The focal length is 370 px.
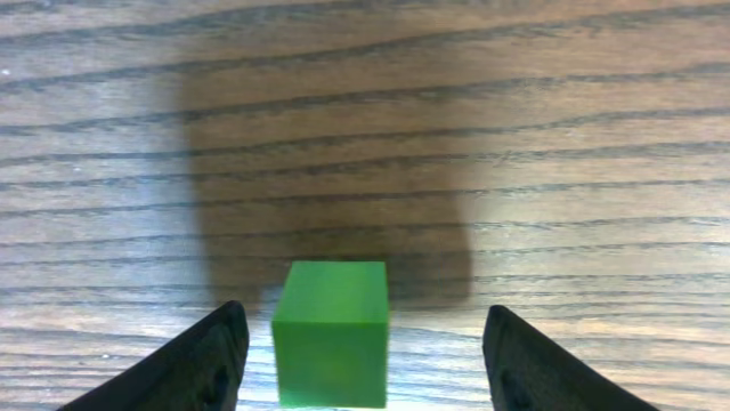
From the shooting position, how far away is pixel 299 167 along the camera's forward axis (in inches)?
4.03

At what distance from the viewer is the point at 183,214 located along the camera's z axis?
0.352 feet

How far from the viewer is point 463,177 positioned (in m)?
0.103

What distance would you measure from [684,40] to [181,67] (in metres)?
0.125

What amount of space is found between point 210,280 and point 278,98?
0.194 ft

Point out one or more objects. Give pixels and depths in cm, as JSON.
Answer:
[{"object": "green cube", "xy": [333, 332], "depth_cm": 8.1}]

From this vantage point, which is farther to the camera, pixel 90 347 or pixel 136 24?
pixel 90 347

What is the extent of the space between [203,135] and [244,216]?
0.081 feet

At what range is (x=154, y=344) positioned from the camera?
12.3 cm

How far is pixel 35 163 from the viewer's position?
10.2 centimetres

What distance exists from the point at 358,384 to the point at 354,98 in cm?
7.0

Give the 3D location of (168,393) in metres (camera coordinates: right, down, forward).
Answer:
(-0.033, 0.031, 0.062)

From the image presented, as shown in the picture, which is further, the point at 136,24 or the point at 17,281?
the point at 17,281

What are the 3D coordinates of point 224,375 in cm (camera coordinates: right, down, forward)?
(-3.2, 3.8, 8.5)

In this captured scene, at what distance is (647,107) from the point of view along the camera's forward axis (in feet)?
0.316

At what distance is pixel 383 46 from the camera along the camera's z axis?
0.092m

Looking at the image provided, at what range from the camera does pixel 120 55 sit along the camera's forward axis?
93mm
